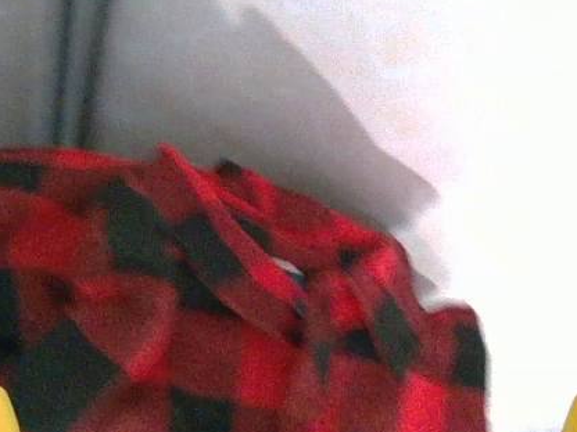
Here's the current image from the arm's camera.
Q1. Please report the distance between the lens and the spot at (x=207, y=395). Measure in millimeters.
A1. That's 224mm.

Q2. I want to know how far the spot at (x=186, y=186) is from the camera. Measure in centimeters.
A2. 24.5cm from the camera.

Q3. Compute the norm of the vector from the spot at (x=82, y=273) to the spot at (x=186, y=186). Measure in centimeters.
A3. Looks like 5.9cm.

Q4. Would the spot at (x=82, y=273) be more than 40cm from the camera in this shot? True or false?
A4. False

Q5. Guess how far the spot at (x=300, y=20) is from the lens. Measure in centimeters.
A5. Maybe 31.1cm.

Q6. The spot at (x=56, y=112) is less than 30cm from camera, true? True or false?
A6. False

